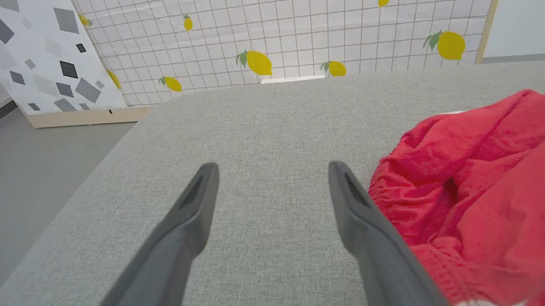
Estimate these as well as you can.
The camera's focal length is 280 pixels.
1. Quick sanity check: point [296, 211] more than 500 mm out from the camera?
No.
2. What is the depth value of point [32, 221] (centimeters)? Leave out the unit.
83.3
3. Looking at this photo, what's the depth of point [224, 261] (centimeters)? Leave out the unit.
21.1
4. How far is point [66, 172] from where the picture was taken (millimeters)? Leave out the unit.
1002
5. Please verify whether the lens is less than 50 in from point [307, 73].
Yes.
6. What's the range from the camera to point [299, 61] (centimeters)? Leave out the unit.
92.7
